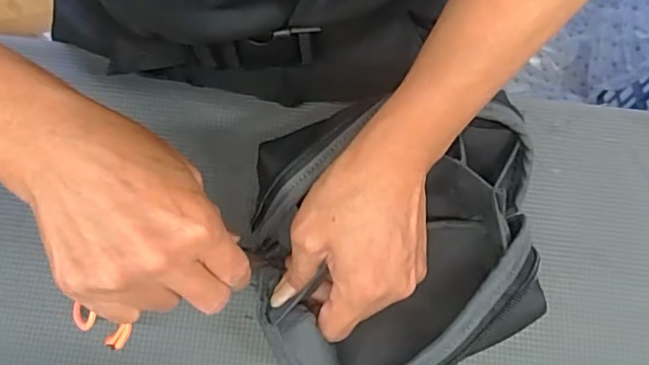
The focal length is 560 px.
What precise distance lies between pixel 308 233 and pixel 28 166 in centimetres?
13.0

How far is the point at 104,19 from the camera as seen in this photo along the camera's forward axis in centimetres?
38.2

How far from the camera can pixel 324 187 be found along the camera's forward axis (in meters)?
0.28

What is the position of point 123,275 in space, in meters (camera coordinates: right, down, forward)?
(-0.082, 0.038, 0.224)

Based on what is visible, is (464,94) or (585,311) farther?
(585,311)

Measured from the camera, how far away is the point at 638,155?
39.1 cm

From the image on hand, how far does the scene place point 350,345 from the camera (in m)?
0.30

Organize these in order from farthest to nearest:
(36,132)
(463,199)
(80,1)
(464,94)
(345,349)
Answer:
(80,1) → (463,199) → (345,349) → (464,94) → (36,132)

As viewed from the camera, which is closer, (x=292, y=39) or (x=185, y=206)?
(x=185, y=206)

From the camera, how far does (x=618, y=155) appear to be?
15.44 inches

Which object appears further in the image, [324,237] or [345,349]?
[345,349]

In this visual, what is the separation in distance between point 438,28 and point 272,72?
114mm

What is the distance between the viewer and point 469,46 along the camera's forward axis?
10.14 inches

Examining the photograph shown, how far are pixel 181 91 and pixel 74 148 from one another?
0.17m

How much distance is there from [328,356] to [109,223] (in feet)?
0.44

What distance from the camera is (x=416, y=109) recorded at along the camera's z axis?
267 millimetres

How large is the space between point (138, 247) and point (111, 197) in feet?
0.08

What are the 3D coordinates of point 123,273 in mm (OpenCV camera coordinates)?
(-82, 37, 224)

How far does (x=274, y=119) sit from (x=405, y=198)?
142 millimetres

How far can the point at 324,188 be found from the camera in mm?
279

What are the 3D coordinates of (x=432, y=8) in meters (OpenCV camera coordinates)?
(0.068, -0.110, 0.357)

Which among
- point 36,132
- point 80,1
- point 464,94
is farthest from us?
point 80,1

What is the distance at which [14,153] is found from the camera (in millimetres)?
224
